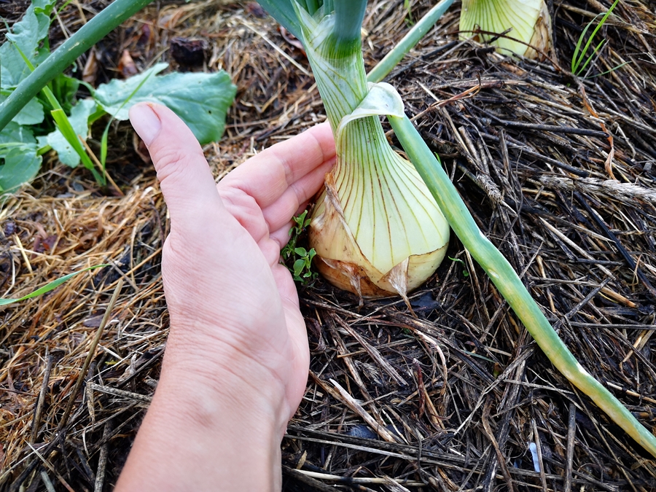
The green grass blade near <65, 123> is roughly 1.1 centimeters across.
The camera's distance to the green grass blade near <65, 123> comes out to 43.7 centimeters.
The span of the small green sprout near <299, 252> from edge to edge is 2.3 centimeters.
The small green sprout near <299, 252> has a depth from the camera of 36.0 centimeters.
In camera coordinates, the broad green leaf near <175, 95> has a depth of 50.3 centimeters.
